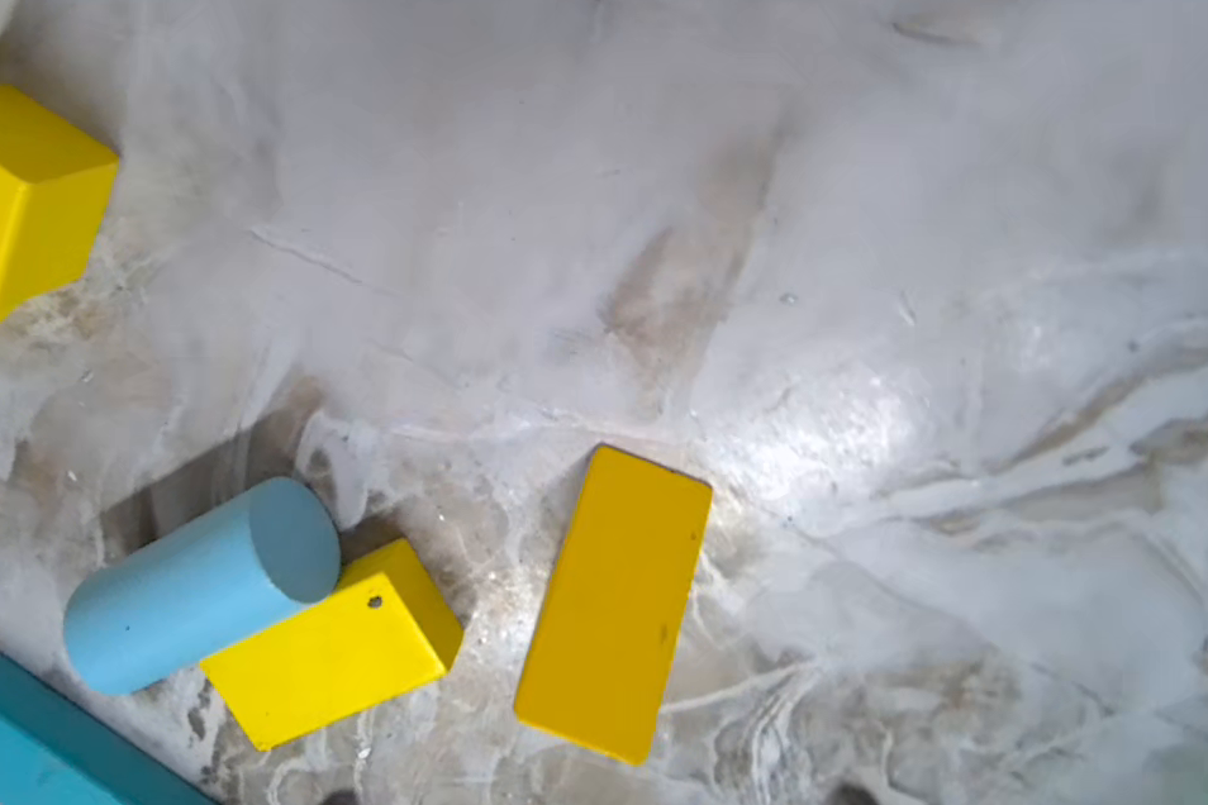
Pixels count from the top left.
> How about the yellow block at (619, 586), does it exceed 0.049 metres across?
No.
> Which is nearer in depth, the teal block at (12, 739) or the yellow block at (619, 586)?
Measured from the camera, the closer of the teal block at (12, 739) and the yellow block at (619, 586) is the yellow block.
